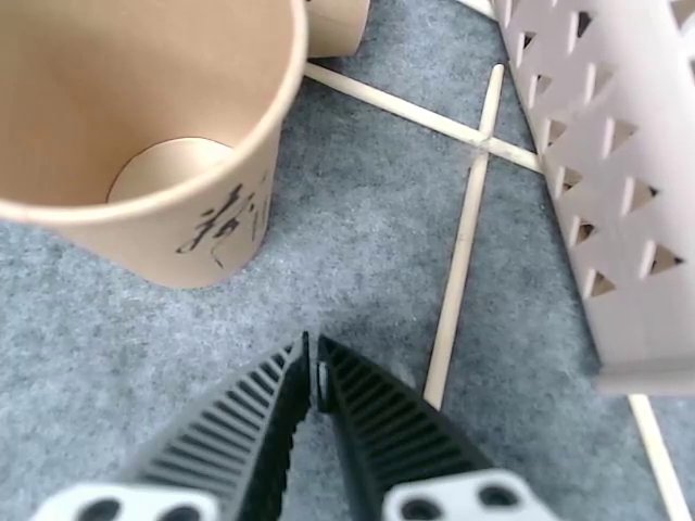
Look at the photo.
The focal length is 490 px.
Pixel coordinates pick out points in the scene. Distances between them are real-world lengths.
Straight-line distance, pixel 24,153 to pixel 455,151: 0.14 m.
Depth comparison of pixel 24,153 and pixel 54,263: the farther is pixel 54,263.
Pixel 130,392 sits 0.15 m from the camera.
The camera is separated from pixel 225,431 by 0.09 m.
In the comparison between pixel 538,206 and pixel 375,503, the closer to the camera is pixel 375,503.
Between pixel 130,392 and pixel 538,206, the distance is 0.15 m.
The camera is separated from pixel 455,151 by 0.18 m.
